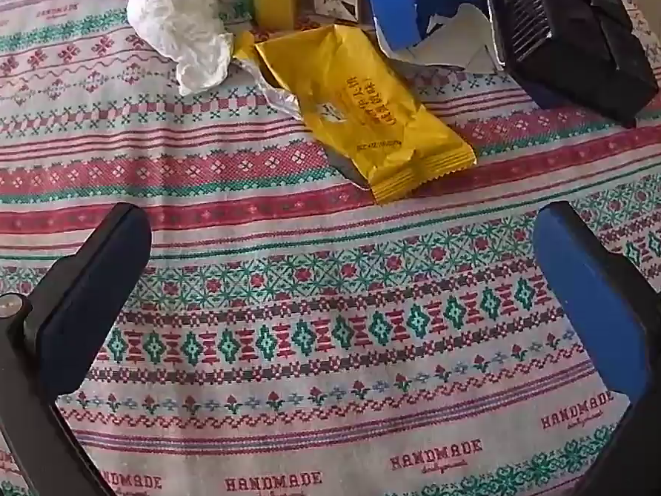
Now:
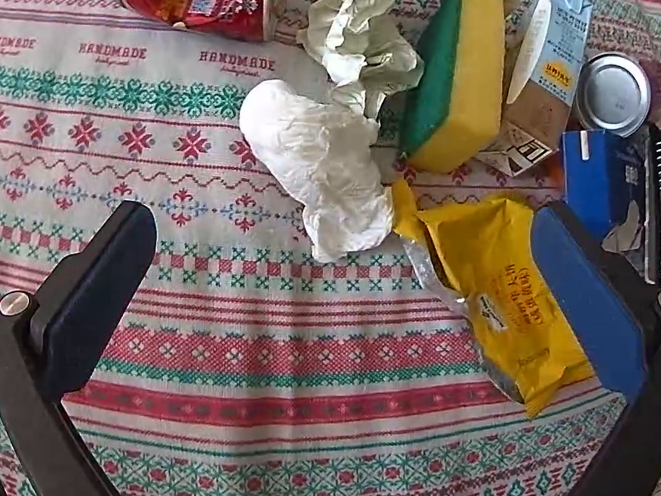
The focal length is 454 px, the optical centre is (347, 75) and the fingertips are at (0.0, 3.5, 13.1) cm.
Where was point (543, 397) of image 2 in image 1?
[394, 181]
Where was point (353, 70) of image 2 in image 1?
out of view
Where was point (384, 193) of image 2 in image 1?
[224, 33]
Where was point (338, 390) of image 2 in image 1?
[202, 198]
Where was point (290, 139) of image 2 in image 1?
[148, 7]
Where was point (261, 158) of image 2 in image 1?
[142, 36]
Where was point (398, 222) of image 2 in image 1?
[235, 50]
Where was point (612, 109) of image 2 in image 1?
out of view
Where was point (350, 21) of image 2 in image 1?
out of view
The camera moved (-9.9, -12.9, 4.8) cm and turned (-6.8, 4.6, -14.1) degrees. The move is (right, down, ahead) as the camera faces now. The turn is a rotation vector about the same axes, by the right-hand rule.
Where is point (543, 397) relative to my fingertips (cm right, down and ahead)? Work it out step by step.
Same point in image 1: (394, 181)
Lens distortion: too large to triangulate
Depth ~ 16.4 cm
Right of the camera ~ 9.5 cm
Down from the camera ~ 15.6 cm
From the fingertips = (right, down, depth) - fingertips = (9.5, 15.6, 16.4) - (0.0, 3.5, 13.1) = (9.5, 12.1, 3.3) cm
If I closed now, would that point be between the fingertips? no
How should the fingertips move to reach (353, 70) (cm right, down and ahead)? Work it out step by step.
Same point in image 1: out of view, so can't triangulate
Depth ~ 21.2 cm
Right of the camera = (x - centre x) * depth / focal length = (353 - 347) * 21.2 / 454 = 0.3 cm
Down from the camera = (y - centre y) * depth / focal length = (70 - 75) * 21.2 / 454 = -0.2 cm
From the fingertips = (right, down, depth) - fingertips = (0.3, -0.2, 21.2) - (0.0, 3.5, 13.1) = (0.3, -3.7, 8.1) cm
If I closed now, would that point be between the fingertips? no
